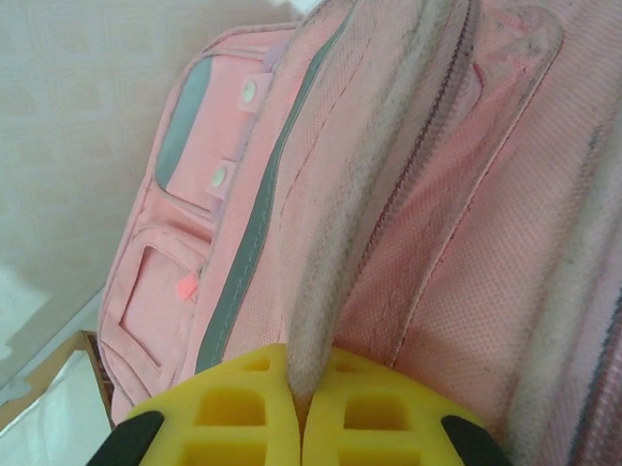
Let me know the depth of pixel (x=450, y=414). 64 mm.
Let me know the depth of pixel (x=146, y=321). 303 mm.
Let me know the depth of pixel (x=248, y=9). 349 mm.
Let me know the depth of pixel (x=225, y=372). 76 mm.
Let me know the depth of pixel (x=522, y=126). 95 mm.
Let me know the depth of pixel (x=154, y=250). 312 mm.
